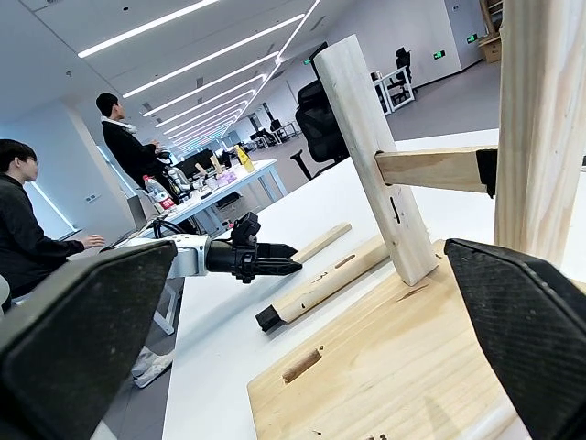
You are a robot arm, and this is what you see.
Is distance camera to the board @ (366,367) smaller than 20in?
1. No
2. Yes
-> 2.
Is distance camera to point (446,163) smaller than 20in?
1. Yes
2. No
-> 1.
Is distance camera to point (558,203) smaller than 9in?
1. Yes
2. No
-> 1.
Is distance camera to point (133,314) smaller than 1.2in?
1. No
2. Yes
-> 1.
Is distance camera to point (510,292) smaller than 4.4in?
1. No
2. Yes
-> 2.
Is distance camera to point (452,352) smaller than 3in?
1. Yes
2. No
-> 2.
